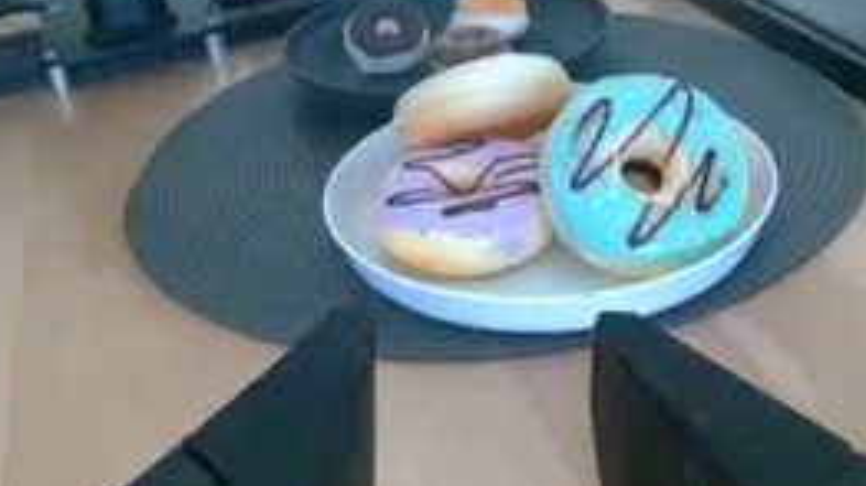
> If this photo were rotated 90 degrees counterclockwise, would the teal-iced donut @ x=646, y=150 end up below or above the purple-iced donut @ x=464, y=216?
Above.
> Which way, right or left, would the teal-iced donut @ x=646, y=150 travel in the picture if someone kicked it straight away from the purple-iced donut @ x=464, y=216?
Right.
